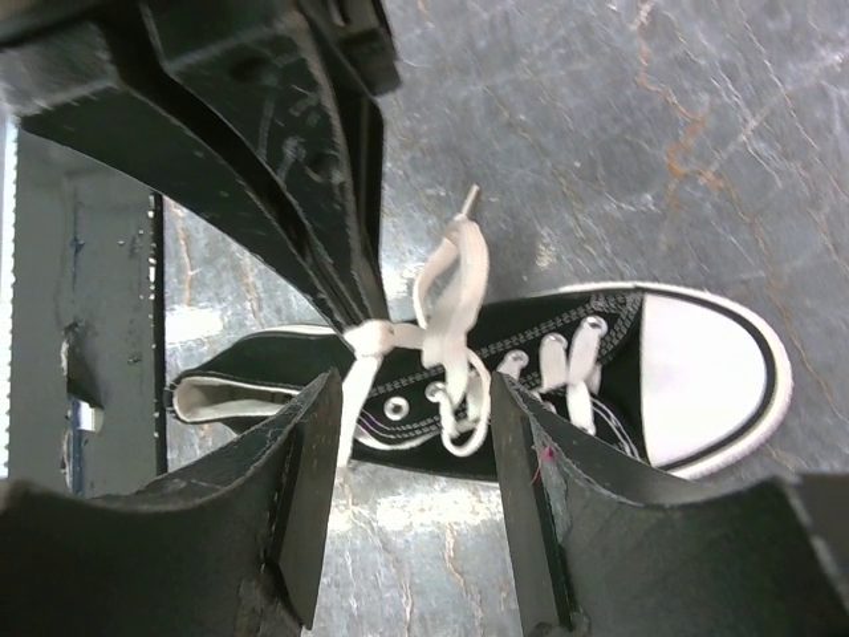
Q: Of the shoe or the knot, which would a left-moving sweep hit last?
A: the knot
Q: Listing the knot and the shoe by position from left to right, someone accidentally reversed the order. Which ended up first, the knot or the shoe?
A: the shoe
